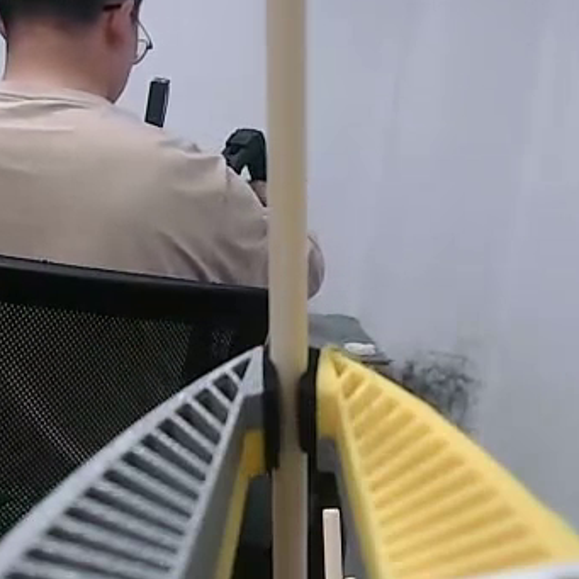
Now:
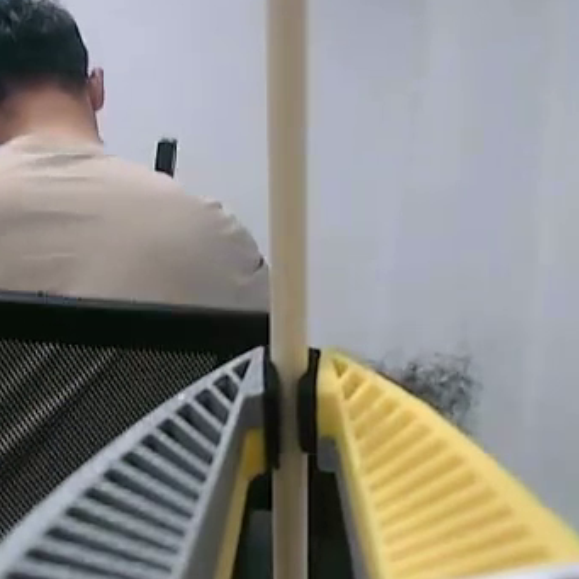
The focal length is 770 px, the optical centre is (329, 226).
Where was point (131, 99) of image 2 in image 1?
hidden
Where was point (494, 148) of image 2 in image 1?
[480, 112]
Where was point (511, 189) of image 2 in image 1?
[493, 154]
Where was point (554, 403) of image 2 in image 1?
[514, 362]
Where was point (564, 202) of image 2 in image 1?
[541, 173]
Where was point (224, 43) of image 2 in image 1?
out of view
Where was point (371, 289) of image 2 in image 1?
[350, 238]
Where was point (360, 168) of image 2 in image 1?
[348, 119]
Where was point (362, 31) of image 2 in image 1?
out of view
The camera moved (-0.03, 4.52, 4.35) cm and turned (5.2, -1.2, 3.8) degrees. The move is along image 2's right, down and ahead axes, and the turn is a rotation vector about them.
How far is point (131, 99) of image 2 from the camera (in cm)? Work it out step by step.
Match in image 1: hidden, so can't triangulate
Depth ≈ 224.8 cm
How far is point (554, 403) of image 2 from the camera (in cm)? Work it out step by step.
Match in image 1: (514, 362)
Lens distortion: small
Corrected for the turn = (514, 362) rotated by (-5.2, 1.2, -3.8) degrees = (546, 423)
Parallax in y = 423 - 403 = 20 px
Pixels from centre = 423 - 226 = 197 px
Depth = (focal length × move down - pixels from centre × move ahead) / parallax = (770 × 4.52 - 197 × 4.35) / 20 = (3480.4 - 856.95) / 20 = 2623.45 / 20 = 131.2 cm
